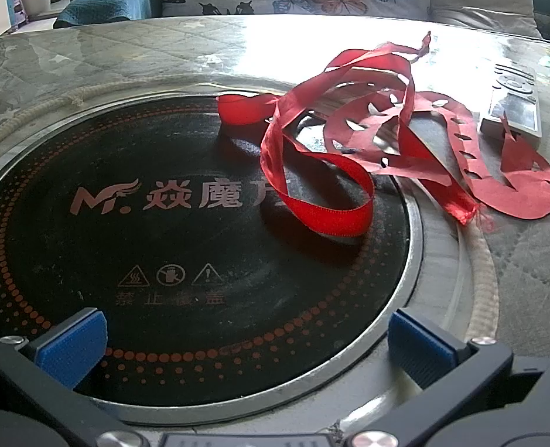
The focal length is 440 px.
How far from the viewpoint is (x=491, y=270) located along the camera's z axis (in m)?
0.171

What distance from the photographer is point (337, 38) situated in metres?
0.405

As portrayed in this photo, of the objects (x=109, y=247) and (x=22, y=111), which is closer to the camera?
(x=109, y=247)

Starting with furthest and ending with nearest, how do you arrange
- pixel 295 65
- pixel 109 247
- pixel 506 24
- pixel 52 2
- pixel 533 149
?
pixel 52 2
pixel 506 24
pixel 295 65
pixel 533 149
pixel 109 247

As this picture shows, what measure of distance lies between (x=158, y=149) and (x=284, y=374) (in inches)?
6.05

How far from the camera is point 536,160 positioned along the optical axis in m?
0.230

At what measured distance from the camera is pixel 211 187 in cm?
21.5

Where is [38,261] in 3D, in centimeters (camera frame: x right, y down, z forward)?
(-10.3, 1.7, 17.2)

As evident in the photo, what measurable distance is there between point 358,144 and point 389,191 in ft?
0.119

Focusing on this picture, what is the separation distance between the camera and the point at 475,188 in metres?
0.211

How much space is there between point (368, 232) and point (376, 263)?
0.020 meters

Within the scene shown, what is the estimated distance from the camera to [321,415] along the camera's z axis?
0.129 m

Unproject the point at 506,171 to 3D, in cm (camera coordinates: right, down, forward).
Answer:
(13.2, -2.8, 22.3)

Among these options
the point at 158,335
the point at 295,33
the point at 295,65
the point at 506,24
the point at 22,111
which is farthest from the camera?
the point at 506,24

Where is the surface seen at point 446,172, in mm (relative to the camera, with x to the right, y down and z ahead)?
(91, -26, 216)

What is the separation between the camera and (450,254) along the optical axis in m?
0.183

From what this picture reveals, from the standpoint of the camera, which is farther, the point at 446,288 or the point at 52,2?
the point at 52,2

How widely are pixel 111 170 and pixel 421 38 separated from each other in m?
0.360

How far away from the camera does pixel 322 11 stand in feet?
5.038

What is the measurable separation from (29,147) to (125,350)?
6.61 inches

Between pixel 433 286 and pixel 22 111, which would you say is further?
pixel 22 111

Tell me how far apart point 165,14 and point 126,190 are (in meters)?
1.473

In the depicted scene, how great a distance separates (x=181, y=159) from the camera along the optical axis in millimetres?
234
